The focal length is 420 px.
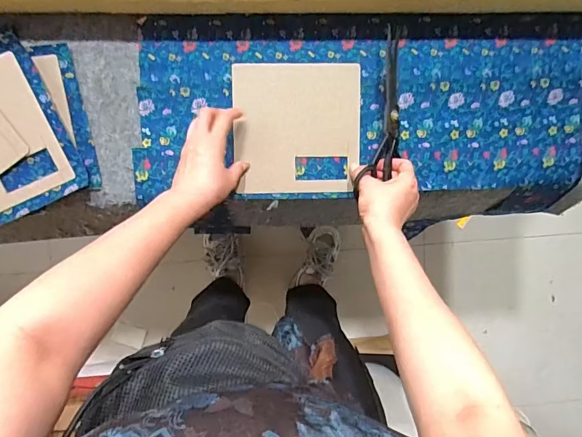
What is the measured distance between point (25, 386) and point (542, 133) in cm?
68.6

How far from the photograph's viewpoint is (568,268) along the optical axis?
144.6cm

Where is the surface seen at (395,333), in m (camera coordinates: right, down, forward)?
(0.111, 0.122, 0.446)

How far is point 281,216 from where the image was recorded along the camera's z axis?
1.289 m

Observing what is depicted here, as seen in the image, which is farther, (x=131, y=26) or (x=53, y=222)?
(x=53, y=222)

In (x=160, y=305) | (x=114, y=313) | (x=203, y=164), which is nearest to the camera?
(x=114, y=313)

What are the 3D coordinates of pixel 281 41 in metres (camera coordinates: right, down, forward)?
(-0.013, -0.247, 0.586)

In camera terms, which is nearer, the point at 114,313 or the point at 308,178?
the point at 114,313

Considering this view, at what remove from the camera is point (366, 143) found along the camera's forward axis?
23.92 inches

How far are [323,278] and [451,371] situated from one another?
2.913ft

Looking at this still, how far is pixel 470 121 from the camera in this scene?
61.2 cm

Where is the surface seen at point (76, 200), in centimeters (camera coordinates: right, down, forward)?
(-30.8, -2.5, 60.1)

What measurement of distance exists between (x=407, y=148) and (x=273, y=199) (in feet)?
0.683

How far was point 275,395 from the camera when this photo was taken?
0.293m

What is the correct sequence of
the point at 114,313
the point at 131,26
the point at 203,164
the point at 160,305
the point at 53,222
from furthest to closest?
the point at 160,305 → the point at 53,222 → the point at 131,26 → the point at 203,164 → the point at 114,313

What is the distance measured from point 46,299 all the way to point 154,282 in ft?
3.462

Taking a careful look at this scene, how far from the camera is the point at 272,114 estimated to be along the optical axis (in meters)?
0.591

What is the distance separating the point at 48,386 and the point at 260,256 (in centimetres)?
103.6

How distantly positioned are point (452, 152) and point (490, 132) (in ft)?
0.206

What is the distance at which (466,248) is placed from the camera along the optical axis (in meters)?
1.424

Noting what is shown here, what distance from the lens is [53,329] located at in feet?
1.074

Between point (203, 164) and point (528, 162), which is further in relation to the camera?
point (528, 162)

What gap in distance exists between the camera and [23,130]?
555 mm
